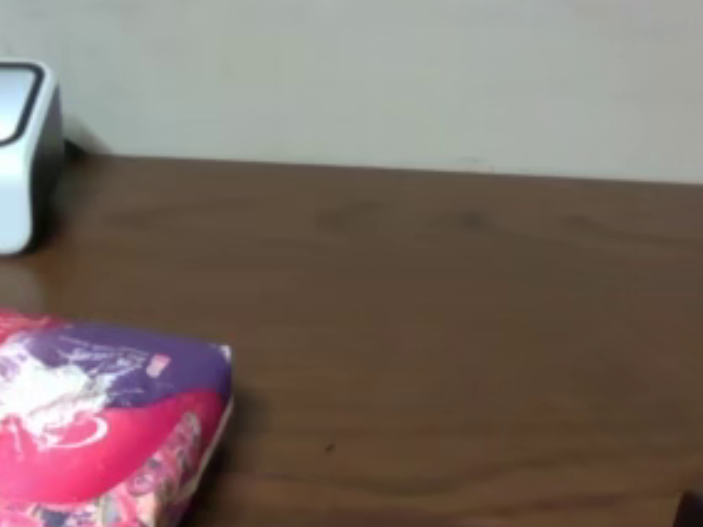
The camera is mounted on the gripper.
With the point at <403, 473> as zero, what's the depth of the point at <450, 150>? 25.9 cm
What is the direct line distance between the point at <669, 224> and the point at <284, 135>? 26.6 cm
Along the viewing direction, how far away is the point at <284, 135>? 59.0 cm
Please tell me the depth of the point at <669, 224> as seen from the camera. 55.3 cm
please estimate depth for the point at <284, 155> 59.7 cm
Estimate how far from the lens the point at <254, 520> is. 30.9 cm
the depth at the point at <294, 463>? 33.8 cm
